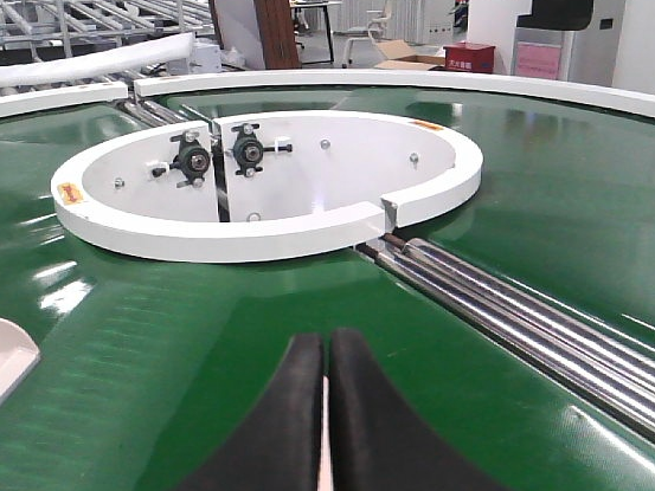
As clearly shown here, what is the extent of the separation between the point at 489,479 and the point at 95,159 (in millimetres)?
928

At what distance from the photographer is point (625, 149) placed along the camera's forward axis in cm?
103.4

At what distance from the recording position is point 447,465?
74 millimetres

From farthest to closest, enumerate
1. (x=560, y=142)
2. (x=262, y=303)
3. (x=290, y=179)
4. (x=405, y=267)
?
1. (x=290, y=179)
2. (x=560, y=142)
3. (x=405, y=267)
4. (x=262, y=303)

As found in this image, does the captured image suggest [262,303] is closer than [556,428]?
No

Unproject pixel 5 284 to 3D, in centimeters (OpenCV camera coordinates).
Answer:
(-34.3, 4.2, 62.7)

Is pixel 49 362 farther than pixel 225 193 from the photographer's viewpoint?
No

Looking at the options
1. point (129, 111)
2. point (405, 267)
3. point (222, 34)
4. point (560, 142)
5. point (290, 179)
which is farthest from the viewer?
point (222, 34)

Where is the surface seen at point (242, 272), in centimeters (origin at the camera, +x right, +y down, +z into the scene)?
(-9.3, 3.0, 63.7)

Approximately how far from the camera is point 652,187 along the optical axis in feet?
2.82

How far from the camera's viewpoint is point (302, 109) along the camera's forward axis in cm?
141.6

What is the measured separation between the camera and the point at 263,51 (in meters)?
2.06

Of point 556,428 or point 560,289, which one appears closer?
point 556,428

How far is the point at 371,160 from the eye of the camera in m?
1.14

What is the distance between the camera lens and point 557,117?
1.26 metres

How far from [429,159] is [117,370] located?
0.68 m

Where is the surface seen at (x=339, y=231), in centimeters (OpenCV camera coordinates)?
(1.4, -1.6, 66.6)

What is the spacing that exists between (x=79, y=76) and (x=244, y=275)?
4.767 feet

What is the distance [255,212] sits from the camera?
1208 mm

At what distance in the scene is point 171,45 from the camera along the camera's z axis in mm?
1915

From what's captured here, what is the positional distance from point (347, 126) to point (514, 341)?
0.71 metres

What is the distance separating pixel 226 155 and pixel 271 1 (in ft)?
3.55

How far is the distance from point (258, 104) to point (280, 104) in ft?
0.18
